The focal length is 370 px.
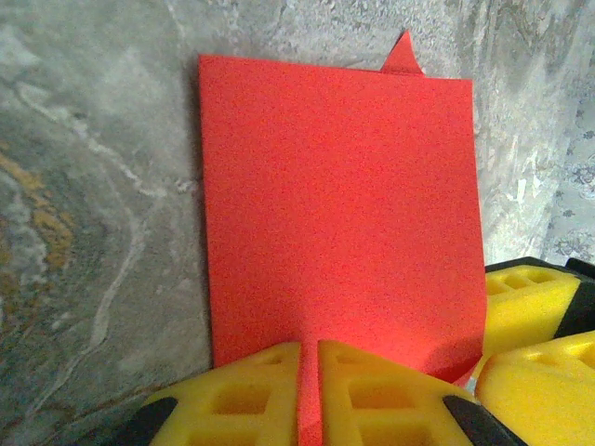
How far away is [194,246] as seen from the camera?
2.58 inches

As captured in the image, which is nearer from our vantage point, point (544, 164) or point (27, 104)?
point (27, 104)

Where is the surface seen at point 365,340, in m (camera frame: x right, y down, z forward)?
(0.018, 0.032, 0.100)

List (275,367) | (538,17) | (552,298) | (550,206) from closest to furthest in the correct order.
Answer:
(275,367) → (552,298) → (538,17) → (550,206)

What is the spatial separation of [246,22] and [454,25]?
0.303ft

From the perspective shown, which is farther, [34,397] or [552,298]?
[552,298]

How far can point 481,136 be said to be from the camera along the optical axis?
0.573 ft

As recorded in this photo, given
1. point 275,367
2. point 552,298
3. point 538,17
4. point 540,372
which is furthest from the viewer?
point 538,17

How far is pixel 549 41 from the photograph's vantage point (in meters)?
0.234

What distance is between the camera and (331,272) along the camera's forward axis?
0.089 meters

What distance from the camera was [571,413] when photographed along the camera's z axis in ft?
0.303

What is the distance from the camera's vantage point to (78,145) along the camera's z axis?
1.87 inches

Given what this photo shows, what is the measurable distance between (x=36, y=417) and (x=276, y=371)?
39 mm

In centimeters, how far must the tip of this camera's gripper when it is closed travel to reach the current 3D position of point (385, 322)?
2.6

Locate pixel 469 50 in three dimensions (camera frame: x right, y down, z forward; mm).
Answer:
(64, -66, 139)

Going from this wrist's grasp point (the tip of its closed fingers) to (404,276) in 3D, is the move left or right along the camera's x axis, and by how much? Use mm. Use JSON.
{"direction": "right", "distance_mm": 29}

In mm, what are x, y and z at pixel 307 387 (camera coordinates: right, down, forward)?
(1, 41, 91)

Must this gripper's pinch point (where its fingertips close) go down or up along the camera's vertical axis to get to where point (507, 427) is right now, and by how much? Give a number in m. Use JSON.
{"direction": "down", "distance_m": 0.021}

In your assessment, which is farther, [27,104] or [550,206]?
[550,206]

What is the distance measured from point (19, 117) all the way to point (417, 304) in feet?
0.340

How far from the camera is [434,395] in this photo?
0.063 m

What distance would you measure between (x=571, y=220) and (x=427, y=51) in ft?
1.841

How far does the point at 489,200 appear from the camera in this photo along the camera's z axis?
215 millimetres

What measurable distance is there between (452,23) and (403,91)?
4.7 cm

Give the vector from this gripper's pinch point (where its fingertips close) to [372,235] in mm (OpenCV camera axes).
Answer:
(17, -32, 4)

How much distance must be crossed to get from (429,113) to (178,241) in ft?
0.265

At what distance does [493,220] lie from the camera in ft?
0.776
